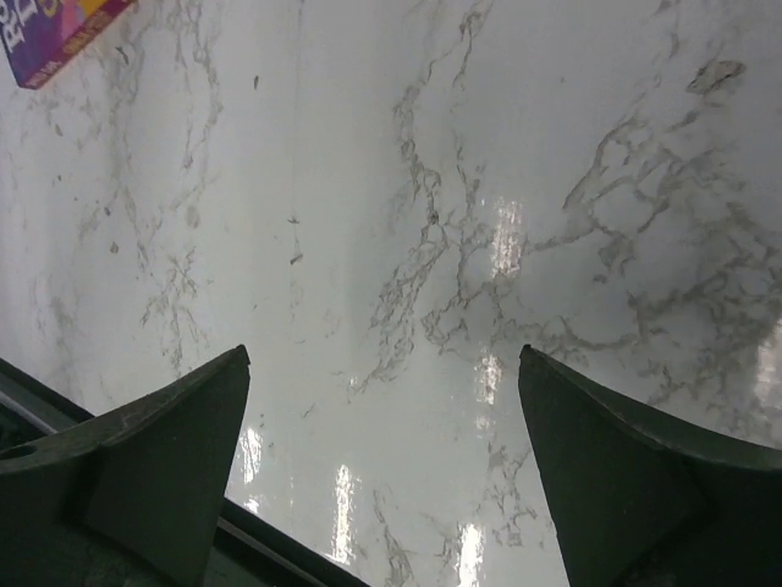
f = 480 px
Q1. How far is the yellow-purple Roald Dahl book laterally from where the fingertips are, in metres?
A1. Just about 0.219 metres to the left.

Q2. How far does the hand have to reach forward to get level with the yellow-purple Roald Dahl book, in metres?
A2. About 0.249 metres, forward only.

